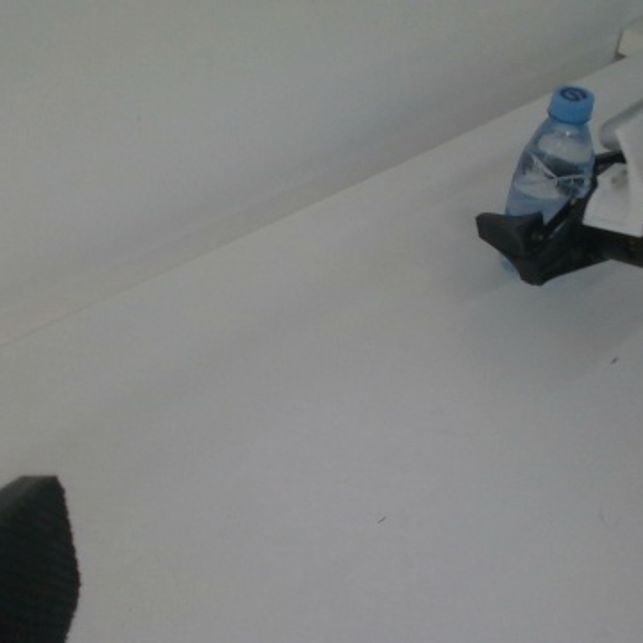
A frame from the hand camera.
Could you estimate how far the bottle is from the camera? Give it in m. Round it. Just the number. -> 0.63
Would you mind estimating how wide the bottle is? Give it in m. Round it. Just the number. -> 0.05
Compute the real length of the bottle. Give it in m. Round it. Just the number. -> 0.10
